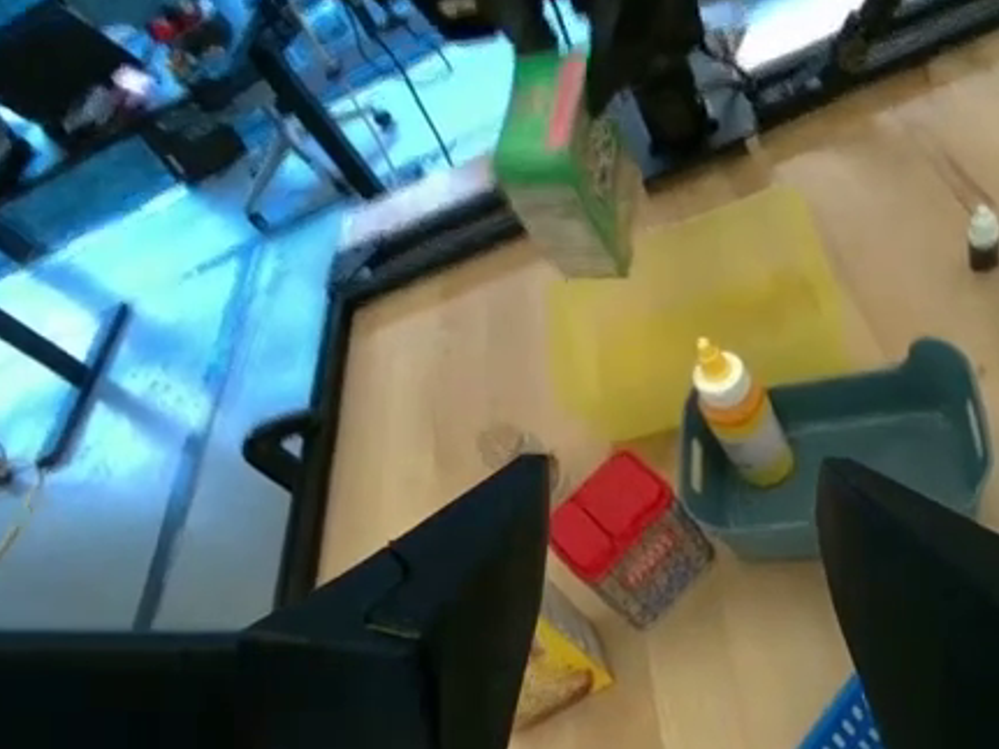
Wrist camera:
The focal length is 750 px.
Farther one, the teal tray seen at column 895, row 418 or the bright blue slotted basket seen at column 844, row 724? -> the teal tray
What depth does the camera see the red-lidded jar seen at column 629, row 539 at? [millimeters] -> 376mm
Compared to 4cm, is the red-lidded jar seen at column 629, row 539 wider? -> yes
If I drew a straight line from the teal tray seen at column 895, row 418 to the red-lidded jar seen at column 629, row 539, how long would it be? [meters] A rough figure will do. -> 0.18m
